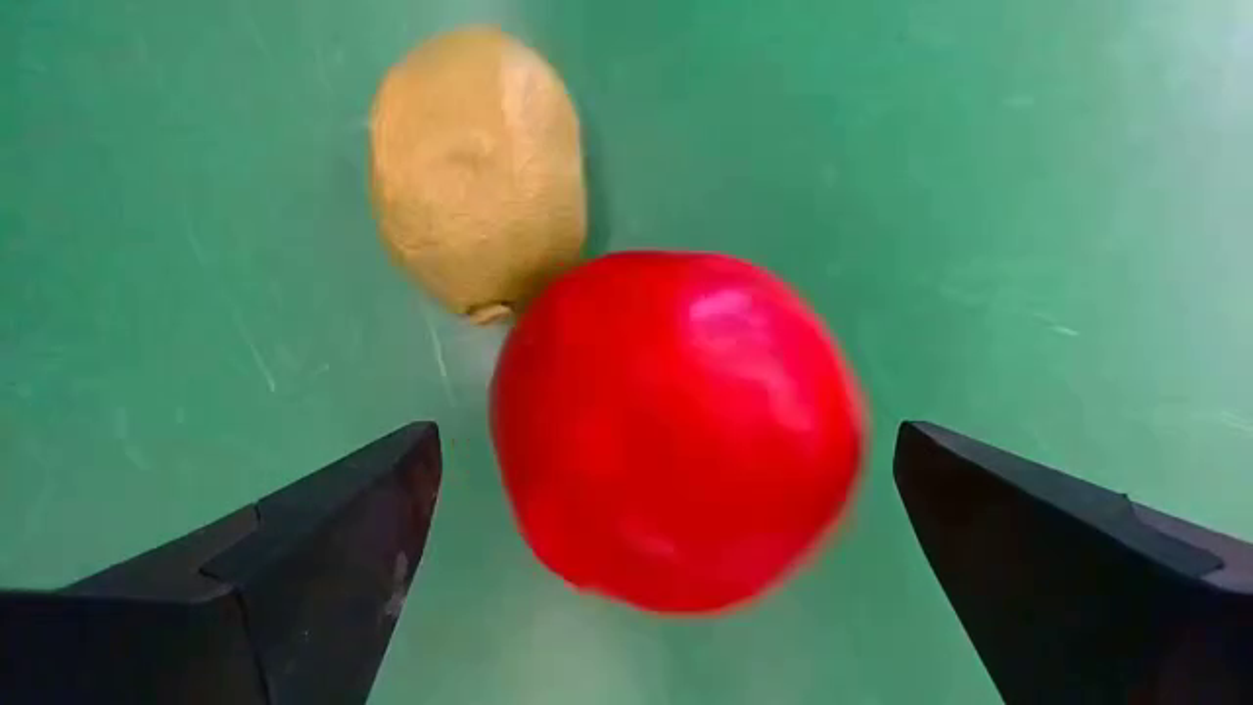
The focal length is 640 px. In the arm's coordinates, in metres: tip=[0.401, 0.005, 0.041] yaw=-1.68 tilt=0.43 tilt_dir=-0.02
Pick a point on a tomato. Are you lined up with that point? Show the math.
Tomato: at (674, 431)
Where the gripper would land: (687, 460)
Offset right in the image ≈ -0.003 m
Offset up in the image ≈ 0.006 m
Image right, in the arm's axes = (cos(yaw), sin(yaw)) = (cos(-1.68), sin(-1.68)) = (-0.109, -0.994)
Image up, in the arm's axes = (-sin(yaw), cos(yaw)) = (0.994, -0.109)
Move = offset right × image right + offset up × image up = -0.003 × (-0.109, -0.994) + 0.006 × (0.994, -0.109) = (0.006, 0.002) m
Goal = tip + move = (0.401, 0.005) + (0.006, 0.002) = (0.407, 0.007) m
Length of the move = √(0.006² + 0.002²) = 0.006 m
Lined up (within 0.02 m)? 0.006 < 0.02, so yes
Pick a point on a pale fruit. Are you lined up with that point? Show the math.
Pale fruit: at (480, 171)
Where the gripper would land: (687, 460)
Offset right in the image ≈ -0.038 m
Offset up in the image ≈ 0.053 m
Image right, in the arm's axes = (cos(yaw), sin(yaw)) = (cos(-1.68), sin(-1.68)) = (-0.109, -0.994)
Image up, in the arm's axes = (-sin(yaw), cos(yaw)) = (0.994, -0.109)
Move = offset right × image right + offset up × image up = -0.038 × (-0.109, -0.994) + 0.053 × (0.994, -0.109) = (0.057, 0.032) m
Goal = tip + move = (0.401, 0.005) + (0.057, 0.032) = (0.458, 0.037) m
Length of the move = √(0.057² + 0.032²) = 0.065 m
Lined up (within 0.02 m)? 0.065 ≥ 0.02, so no
